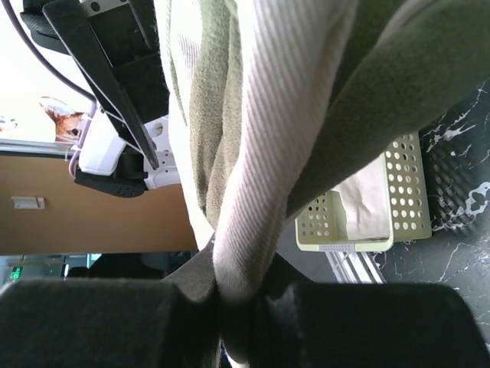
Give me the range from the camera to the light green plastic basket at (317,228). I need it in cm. around 52.9 cm
